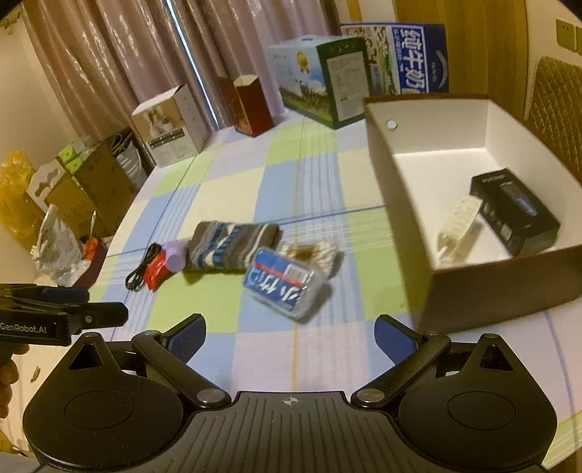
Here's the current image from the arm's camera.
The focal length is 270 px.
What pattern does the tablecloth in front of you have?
It has a patchwork of pastel checks, with darker leafy or floral bands running across it.
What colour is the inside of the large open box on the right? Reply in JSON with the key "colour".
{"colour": "white"}
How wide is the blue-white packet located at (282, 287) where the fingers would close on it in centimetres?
5.8
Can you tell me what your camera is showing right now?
I see a table by a curtain with a few small items in the middle, a big open box on the right, several cartons at the back, and black gripper parts at the near edge.
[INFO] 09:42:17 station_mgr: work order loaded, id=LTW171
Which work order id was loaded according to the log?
The loaded work order id is LTW171.
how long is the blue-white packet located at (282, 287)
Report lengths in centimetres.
8.6
